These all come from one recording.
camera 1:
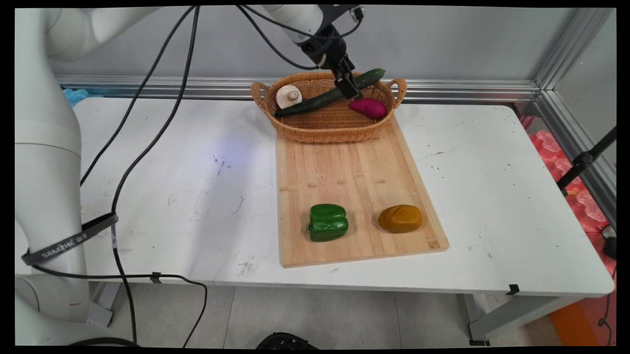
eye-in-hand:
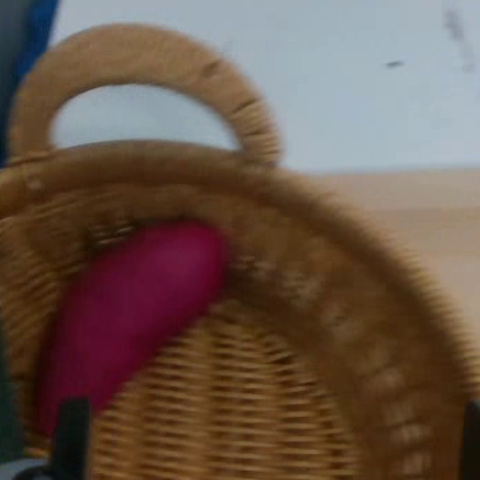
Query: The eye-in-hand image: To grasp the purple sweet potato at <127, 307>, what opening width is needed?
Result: 4.6 centimeters
